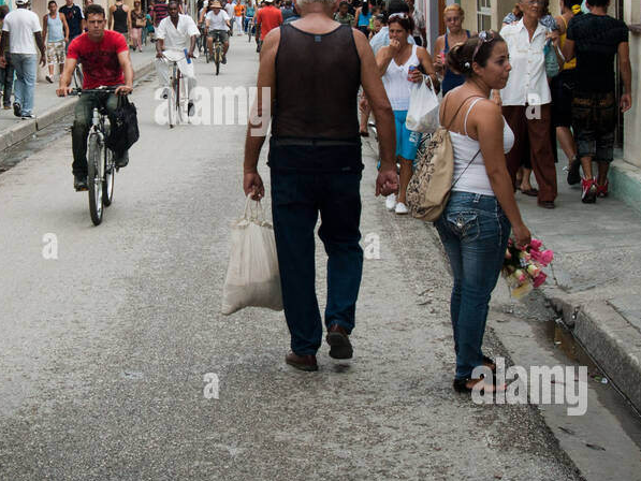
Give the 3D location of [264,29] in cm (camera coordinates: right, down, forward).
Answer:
(-105, -398, 2417)

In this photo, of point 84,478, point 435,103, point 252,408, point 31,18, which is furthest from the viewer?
point 31,18

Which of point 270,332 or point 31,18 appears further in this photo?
point 31,18

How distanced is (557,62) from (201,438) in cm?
646

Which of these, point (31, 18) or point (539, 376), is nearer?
point (539, 376)

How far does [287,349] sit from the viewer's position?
684 cm

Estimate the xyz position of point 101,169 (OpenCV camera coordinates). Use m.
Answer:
(-1.82, -0.59, 10.63)

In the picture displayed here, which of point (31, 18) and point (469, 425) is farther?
point (31, 18)

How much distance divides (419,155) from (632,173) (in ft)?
17.3

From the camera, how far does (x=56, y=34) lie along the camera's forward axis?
2892 cm

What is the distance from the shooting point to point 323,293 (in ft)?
26.1

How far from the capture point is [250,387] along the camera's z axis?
6132 millimetres

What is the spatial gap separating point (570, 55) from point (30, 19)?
9.96 metres

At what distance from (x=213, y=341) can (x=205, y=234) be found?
3150 millimetres

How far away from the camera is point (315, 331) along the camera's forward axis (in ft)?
20.9

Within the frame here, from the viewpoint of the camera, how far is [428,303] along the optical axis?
796 cm

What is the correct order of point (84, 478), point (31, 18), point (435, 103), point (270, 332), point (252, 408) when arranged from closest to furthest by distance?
point (84, 478), point (252, 408), point (270, 332), point (435, 103), point (31, 18)

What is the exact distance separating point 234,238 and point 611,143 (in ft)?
18.1

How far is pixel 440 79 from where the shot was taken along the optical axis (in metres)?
10.2

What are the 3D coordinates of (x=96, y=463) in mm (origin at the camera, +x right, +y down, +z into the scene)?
(-880, 872, 5069)

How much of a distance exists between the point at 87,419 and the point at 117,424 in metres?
0.16

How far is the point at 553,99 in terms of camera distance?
11078mm

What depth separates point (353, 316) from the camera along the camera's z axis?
21.3 ft
